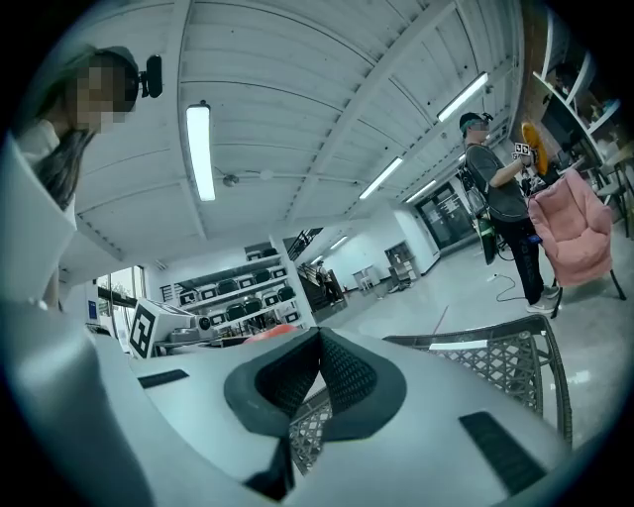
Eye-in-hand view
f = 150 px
(1) How far apart, point to point, are the surface at column 434, row 143 and the surface at column 384, row 199 in meters?
Solution: 2.39m.
(2) Let me know whether the surface at column 338, row 221 is farther from the camera than 10m. (yes/no)
Solution: No.
(3) Give the 3D distance separating the surface at column 435, row 170 and the surface at column 244, row 223. Report lengths in meters.
Solution: 5.95m.
(4) The surface at column 384, row 199 — depth in meters?
Solution: 4.82m.
(5) From the camera, how far is the surface at column 352, row 306 in meters?
Solution: 3.92m.
(6) If you measured straight from the surface at column 372, row 165 to the surface at column 352, row 306 with a ruler, what would you get in meters?
Solution: 3.56m.
